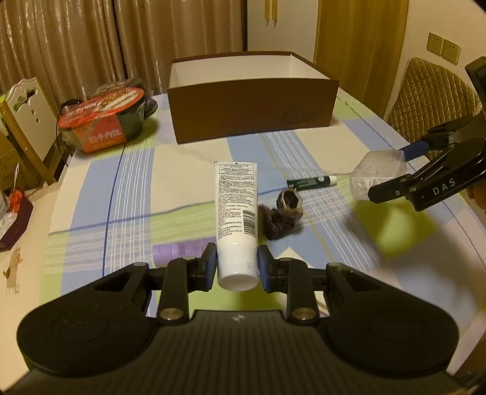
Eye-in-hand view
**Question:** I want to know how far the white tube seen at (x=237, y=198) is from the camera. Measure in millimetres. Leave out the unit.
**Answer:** 179

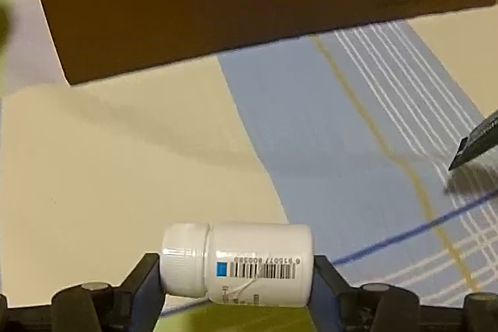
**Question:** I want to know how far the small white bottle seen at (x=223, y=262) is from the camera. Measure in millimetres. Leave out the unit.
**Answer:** 141

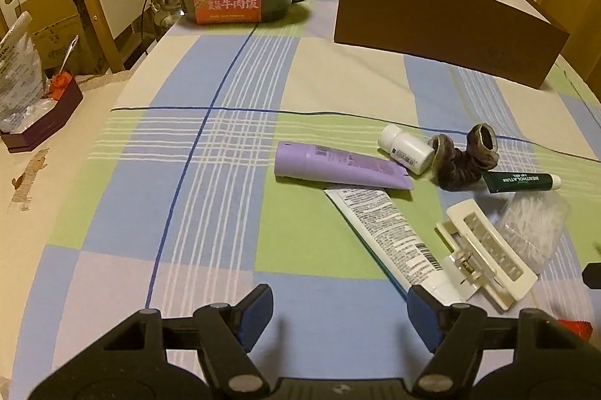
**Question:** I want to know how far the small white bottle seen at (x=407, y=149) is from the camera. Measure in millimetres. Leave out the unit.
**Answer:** 271

